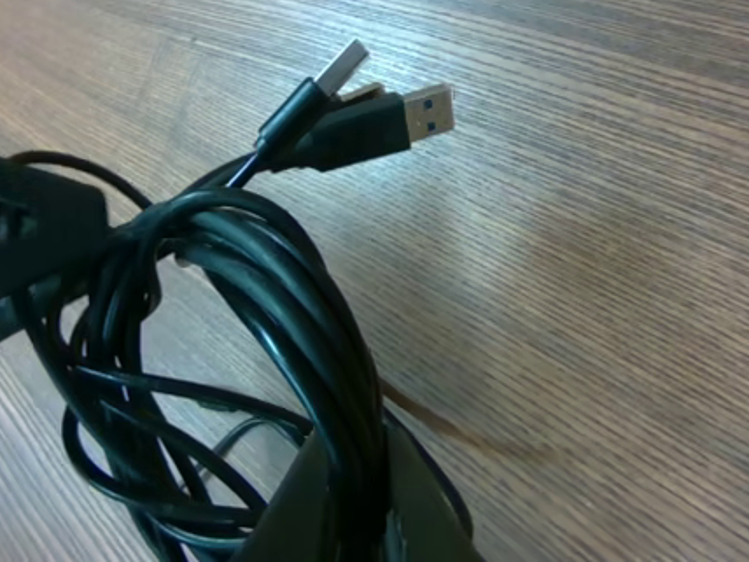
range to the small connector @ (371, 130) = 13.8 centimeters.
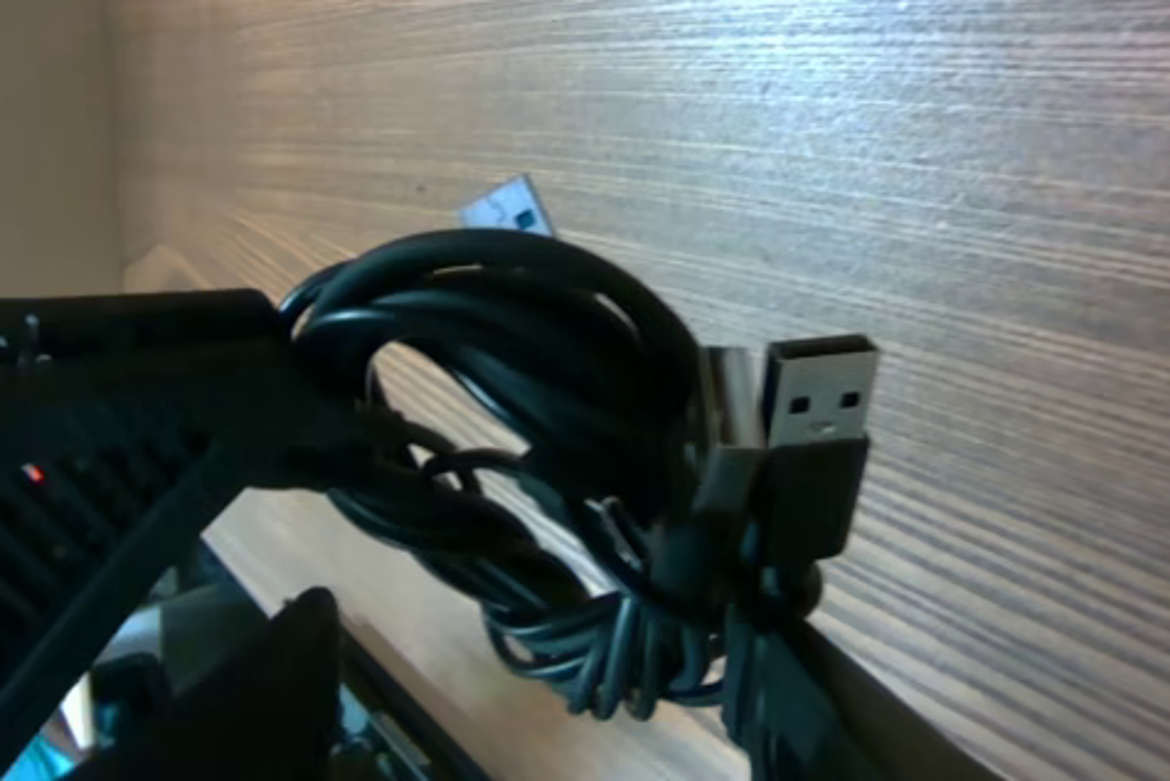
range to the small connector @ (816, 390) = 8.2 centimeters.
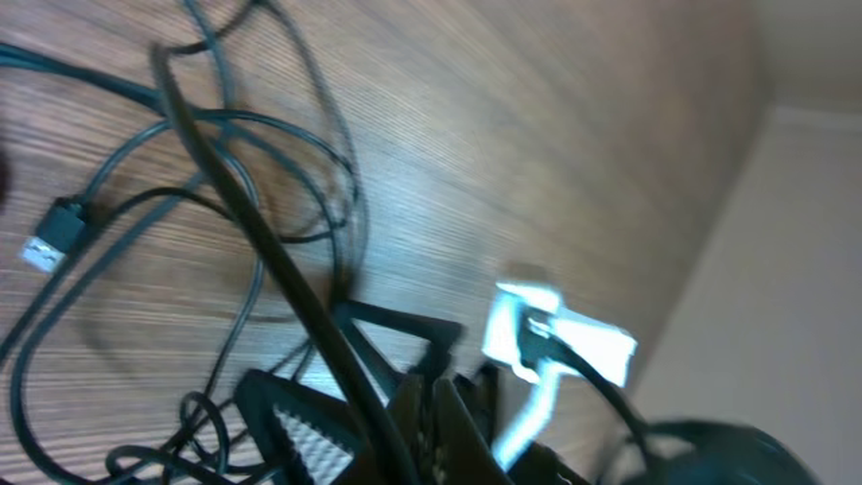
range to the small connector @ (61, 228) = 17.0 centimeters.
